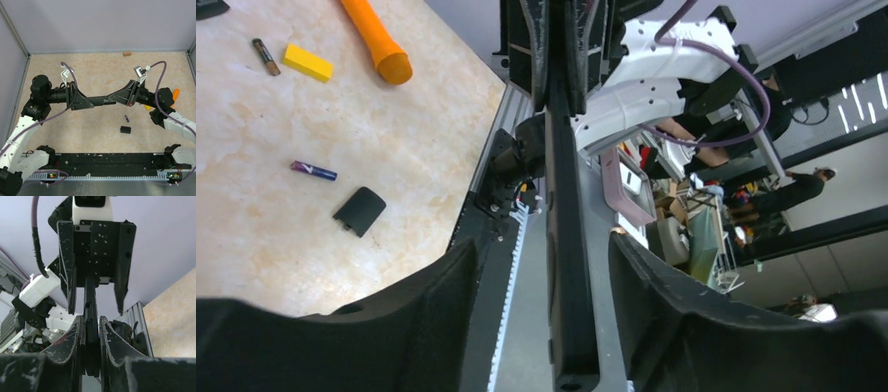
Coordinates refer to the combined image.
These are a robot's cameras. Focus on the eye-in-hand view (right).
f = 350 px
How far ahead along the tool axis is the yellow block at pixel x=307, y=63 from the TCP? About 319 millimeters
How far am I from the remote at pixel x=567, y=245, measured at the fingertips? About 44 millimeters
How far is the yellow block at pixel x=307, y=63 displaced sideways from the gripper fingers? Left: 297 millimeters
